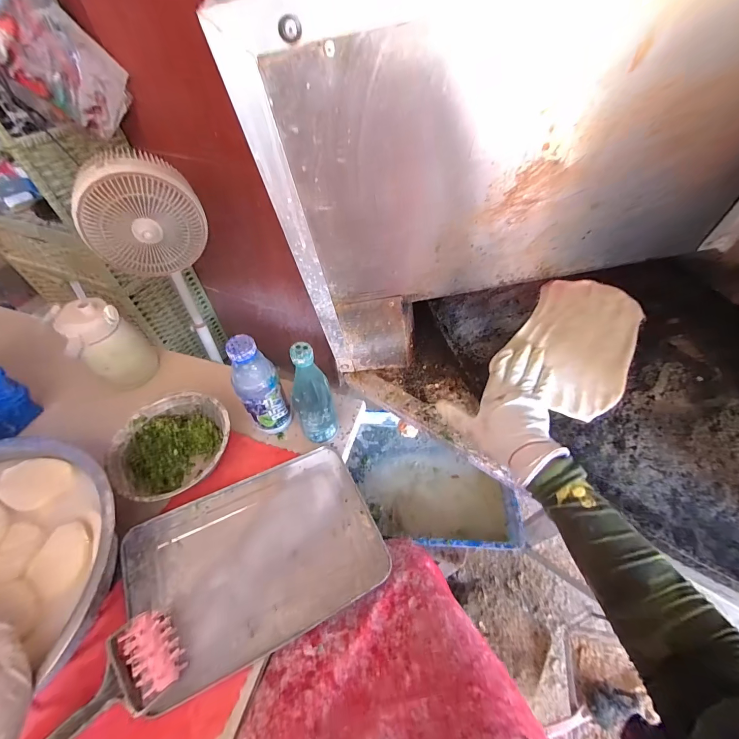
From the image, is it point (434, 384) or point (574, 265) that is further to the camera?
point (434, 384)

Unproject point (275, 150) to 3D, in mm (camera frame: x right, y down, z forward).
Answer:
(-76, -177, 282)

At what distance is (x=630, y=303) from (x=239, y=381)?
596 mm

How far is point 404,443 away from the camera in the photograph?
923 mm

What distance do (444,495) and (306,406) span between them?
47.5 cm

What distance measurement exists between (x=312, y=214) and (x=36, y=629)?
55.7cm

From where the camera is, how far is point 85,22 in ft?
2.550

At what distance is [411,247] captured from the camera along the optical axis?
0.394 m

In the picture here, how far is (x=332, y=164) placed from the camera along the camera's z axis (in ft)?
0.978

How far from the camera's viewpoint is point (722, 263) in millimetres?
464

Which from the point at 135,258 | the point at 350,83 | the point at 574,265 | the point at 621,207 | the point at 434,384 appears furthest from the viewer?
the point at 135,258

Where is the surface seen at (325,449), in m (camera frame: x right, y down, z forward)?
(-0.079, 0.140, 0.615)

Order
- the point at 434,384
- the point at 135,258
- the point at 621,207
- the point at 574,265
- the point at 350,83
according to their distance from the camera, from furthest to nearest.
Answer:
the point at 135,258, the point at 434,384, the point at 574,265, the point at 621,207, the point at 350,83

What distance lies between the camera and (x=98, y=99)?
0.839 meters

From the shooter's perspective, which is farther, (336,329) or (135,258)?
(135,258)

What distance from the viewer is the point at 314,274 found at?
15.85 inches

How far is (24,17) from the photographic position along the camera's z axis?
0.725 m

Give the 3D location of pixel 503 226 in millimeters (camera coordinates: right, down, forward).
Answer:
(142, -152, 370)

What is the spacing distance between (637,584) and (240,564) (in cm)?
47.3

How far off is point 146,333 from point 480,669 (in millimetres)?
1325

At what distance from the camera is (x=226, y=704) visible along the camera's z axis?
0.419 metres

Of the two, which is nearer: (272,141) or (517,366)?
(272,141)

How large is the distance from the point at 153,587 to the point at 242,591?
0.129 meters
